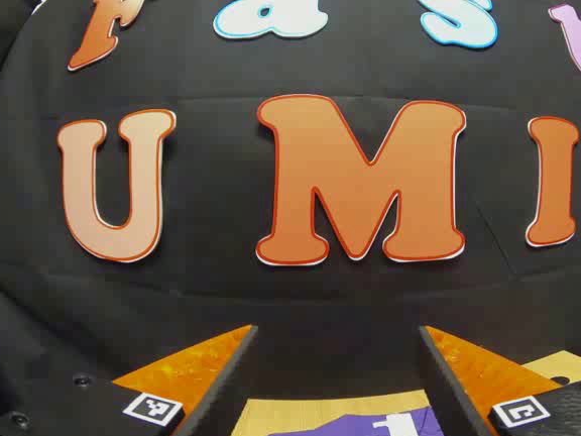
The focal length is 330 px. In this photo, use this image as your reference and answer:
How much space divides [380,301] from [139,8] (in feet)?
3.088

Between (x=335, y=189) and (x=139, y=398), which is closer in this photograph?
(x=139, y=398)

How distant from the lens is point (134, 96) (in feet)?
1.926

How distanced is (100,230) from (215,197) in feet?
0.936

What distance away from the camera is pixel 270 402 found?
67.2 cm

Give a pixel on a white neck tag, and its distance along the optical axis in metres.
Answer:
[398, 428], 0.505 metres

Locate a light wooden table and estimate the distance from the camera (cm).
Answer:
(299, 414), 61.5 cm

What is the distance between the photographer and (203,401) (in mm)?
84

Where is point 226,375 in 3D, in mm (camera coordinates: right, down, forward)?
(-25, 65, 104)

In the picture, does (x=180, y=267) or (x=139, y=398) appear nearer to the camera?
(x=139, y=398)

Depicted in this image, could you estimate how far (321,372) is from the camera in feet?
2.058

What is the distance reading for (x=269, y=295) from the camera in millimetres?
595

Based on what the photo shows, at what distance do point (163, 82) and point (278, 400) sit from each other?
0.842 meters

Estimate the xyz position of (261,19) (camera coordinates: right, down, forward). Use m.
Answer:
(-0.076, -0.461, 0.552)

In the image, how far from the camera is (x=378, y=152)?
544 mm

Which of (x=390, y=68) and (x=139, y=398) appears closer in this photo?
(x=139, y=398)

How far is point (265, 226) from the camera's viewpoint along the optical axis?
0.578 m

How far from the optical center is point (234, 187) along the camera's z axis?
577 mm

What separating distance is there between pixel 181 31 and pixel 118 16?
236 mm
